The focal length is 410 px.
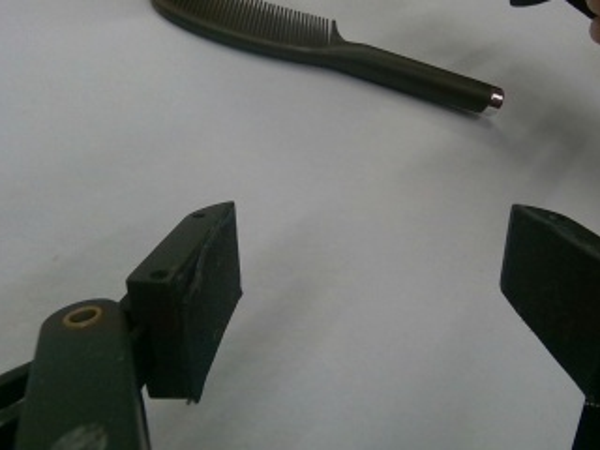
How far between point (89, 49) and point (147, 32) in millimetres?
32

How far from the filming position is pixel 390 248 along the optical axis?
185 millimetres

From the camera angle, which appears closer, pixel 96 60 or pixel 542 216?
pixel 542 216

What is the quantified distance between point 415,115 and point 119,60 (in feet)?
0.538

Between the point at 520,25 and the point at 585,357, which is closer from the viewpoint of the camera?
the point at 585,357

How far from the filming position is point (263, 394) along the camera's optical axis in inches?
5.33

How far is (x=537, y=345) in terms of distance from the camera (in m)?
0.180

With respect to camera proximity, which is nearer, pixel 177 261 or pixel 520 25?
pixel 177 261

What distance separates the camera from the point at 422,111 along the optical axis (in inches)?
9.87

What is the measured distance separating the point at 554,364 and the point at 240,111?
0.190m

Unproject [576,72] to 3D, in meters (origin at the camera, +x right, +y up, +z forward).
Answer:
(0.260, 0.144, 0.361)

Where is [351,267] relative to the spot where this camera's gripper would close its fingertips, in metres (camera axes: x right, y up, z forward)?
(0.004, -0.016, 0.062)

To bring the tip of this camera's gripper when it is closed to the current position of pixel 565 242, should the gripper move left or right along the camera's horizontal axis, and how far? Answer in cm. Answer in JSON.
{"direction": "right", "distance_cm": 3.8}

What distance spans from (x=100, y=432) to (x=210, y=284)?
0.036 metres

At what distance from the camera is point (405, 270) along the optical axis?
181 mm

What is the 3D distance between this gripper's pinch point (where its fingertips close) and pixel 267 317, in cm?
5.9

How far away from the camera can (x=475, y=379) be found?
0.162m

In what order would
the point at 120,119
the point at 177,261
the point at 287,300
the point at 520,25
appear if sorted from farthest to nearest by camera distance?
the point at 520,25 → the point at 120,119 → the point at 287,300 → the point at 177,261

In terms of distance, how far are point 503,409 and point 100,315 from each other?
0.518 ft

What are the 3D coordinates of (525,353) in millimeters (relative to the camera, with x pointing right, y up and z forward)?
(102, -58, 176)

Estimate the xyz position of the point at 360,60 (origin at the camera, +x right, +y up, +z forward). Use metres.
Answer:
(0.036, 0.097, 0.238)

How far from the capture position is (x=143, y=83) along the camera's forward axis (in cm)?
19.3

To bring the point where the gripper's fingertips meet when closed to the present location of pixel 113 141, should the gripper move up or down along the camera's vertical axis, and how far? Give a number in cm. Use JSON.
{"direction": "up", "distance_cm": 3.6}

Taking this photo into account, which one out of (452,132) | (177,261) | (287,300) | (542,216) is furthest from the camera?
(452,132)

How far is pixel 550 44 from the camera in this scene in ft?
1.235

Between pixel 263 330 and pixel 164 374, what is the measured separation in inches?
3.10

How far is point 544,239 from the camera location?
0.089 m
